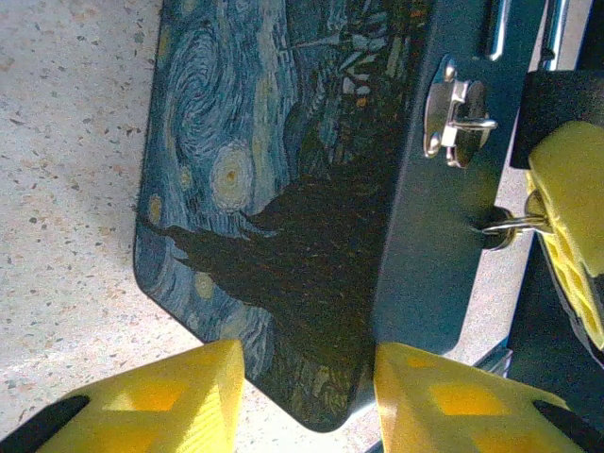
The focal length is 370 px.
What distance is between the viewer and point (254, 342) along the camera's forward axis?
0.353ft

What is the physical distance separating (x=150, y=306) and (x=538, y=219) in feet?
0.568

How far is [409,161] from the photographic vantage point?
7.4cm

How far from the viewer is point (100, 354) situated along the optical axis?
17.5cm

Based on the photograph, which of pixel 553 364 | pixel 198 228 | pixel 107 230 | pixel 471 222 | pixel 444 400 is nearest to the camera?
pixel 444 400

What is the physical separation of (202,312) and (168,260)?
2.9 cm

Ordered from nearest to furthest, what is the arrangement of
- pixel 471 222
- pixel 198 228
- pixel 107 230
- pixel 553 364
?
pixel 471 222 < pixel 198 228 < pixel 107 230 < pixel 553 364

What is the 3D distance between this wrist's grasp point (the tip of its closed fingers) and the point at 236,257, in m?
0.038

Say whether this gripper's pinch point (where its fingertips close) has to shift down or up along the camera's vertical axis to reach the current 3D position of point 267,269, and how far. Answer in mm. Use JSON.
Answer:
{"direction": "up", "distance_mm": 22}

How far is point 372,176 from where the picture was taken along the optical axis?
78mm

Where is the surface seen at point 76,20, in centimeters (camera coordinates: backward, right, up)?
(-13.9, -8.6, 7.9)

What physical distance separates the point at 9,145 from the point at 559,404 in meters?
0.179

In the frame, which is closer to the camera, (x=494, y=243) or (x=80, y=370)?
(x=494, y=243)

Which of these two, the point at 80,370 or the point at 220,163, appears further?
the point at 80,370

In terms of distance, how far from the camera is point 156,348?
19.5cm

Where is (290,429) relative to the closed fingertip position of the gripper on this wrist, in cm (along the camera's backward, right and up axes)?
(-19.8, -1.1, -12.8)

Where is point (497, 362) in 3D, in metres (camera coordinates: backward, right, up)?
(-0.665, 0.358, -0.250)

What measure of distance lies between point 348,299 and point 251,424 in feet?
0.722

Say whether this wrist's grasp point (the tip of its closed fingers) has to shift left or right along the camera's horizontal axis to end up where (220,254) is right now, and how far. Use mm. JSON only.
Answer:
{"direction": "left", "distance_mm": 28}

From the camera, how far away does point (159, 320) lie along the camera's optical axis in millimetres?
192

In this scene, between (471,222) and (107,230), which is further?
(107,230)

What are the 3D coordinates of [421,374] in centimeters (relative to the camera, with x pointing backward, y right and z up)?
(-7.1, 2.3, -2.9)

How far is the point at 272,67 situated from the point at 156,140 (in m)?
0.077

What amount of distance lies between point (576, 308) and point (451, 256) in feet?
0.173

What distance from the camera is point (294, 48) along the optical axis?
0.094m

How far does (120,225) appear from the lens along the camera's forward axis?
16.8cm

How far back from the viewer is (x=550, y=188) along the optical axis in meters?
0.100
